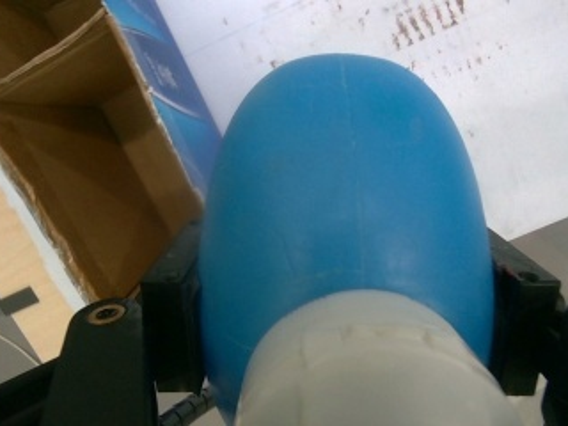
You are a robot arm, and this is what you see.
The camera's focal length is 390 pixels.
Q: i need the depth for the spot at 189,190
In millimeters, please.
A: around 394 mm
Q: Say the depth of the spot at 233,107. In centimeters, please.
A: around 37.6 cm
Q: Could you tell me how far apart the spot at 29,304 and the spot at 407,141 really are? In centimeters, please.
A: around 50.4 cm
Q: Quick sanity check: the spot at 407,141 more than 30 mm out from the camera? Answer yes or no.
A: yes
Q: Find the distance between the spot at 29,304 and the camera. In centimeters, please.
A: around 44.9 cm
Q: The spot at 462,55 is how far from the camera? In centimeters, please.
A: around 36.7 cm
